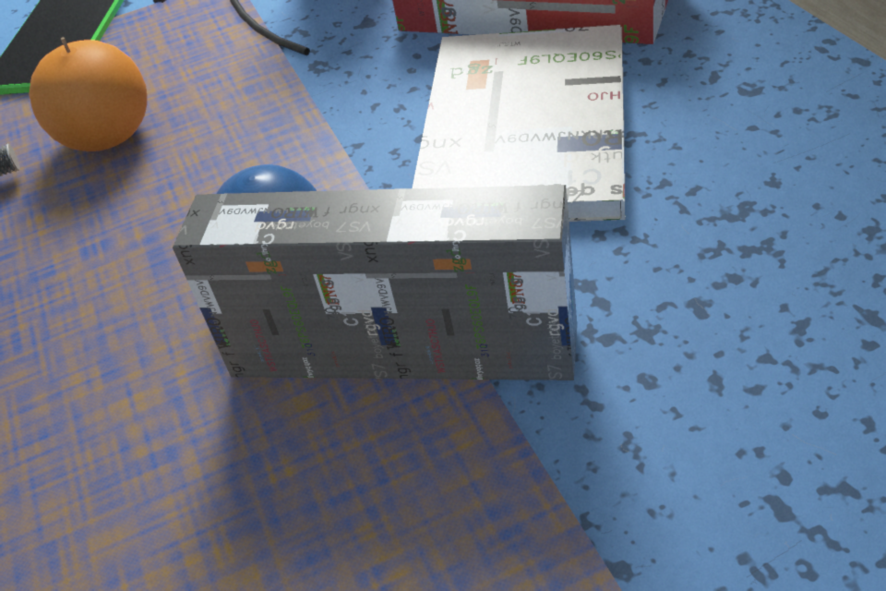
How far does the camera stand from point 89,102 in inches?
26.61

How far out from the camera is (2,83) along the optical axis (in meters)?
0.793

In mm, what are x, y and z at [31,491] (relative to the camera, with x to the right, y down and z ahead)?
(-207, 99, 522)

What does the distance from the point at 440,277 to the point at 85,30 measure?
0.497 metres

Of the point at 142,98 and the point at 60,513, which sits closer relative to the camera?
the point at 60,513

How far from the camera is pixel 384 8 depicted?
2.649 feet

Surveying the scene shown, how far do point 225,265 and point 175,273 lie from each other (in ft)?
0.465

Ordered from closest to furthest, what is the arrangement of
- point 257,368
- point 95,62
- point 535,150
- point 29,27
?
point 257,368, point 535,150, point 95,62, point 29,27

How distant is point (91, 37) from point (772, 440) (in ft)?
2.013

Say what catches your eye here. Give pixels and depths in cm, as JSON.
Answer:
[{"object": "book", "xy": [530, 116], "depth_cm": 65.7}]

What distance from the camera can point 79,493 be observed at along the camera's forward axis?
1.696ft

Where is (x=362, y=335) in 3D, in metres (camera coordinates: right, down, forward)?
(-0.040, 0.020, 0.517)

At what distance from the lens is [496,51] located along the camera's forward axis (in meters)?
0.715

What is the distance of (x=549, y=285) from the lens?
474 mm

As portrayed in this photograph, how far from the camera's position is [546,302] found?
48.2 cm

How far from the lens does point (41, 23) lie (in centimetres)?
85.2

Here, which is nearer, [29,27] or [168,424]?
[168,424]

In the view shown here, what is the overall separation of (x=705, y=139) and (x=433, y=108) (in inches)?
6.87
